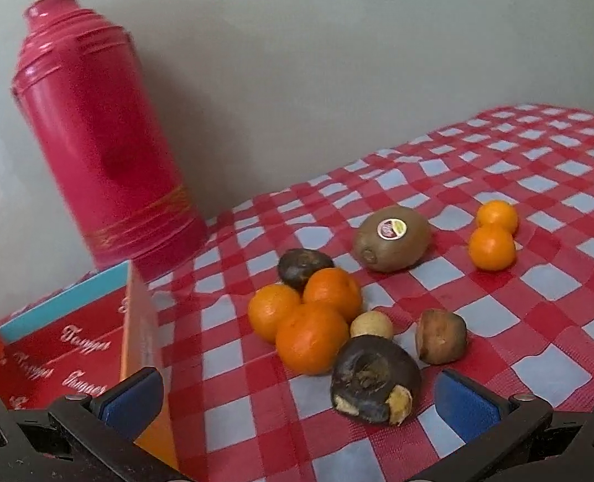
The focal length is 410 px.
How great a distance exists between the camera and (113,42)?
37.9 cm

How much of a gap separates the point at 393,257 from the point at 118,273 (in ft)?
0.77

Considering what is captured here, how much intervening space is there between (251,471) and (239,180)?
0.45 m

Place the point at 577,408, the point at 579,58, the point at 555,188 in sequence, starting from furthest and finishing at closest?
the point at 579,58 > the point at 555,188 > the point at 577,408

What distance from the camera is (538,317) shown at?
0.20m

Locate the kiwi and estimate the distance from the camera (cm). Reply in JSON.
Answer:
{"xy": [392, 239], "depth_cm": 28.0}

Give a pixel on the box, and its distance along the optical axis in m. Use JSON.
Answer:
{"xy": [41, 360], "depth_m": 0.339}

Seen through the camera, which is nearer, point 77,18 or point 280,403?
point 280,403

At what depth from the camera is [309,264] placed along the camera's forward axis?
1.016ft

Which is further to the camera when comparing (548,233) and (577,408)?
(548,233)

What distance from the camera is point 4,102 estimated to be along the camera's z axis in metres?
0.46

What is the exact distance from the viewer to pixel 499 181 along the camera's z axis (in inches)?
14.89

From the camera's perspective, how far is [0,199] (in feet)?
1.66

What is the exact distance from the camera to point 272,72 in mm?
543

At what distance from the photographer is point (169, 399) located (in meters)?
0.25

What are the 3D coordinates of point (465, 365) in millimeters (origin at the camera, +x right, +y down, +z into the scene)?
(88, 64, 197)

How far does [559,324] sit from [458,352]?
6.5 cm

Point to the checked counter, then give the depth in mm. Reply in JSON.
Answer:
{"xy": [577, 277], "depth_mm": 220}

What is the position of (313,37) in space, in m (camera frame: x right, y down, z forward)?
(0.022, -0.289, 0.536)

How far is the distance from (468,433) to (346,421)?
3.84 inches

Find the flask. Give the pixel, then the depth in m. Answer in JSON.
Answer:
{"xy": [102, 156], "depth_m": 0.380}
